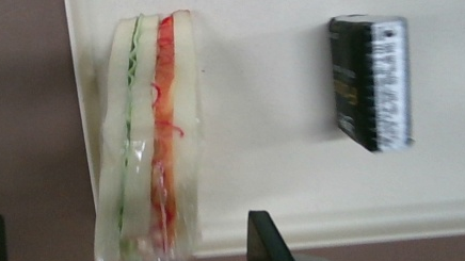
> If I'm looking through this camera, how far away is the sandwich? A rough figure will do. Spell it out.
twenty centimetres
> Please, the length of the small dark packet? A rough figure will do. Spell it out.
eight centimetres
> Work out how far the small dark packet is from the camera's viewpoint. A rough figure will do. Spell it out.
twenty-two centimetres
